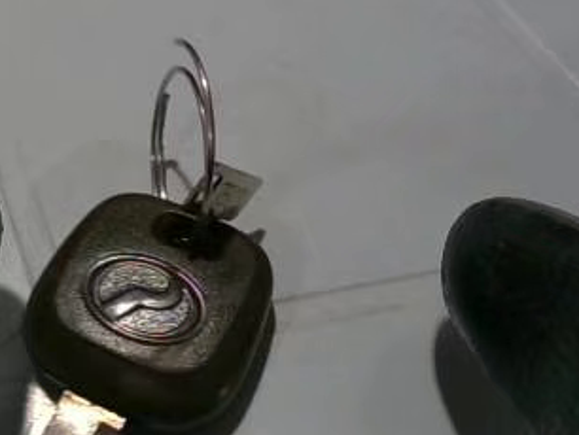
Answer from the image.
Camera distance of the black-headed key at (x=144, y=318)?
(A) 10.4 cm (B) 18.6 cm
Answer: (A) 10.4 cm
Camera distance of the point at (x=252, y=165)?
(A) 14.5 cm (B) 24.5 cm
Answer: (A) 14.5 cm
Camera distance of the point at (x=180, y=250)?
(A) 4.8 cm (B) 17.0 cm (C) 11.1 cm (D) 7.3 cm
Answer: (C) 11.1 cm
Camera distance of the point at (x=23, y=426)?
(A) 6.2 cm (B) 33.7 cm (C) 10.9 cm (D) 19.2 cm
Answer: (C) 10.9 cm
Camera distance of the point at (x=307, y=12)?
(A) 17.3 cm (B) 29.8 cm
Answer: (A) 17.3 cm
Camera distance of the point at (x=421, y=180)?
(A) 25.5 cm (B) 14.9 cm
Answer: (B) 14.9 cm
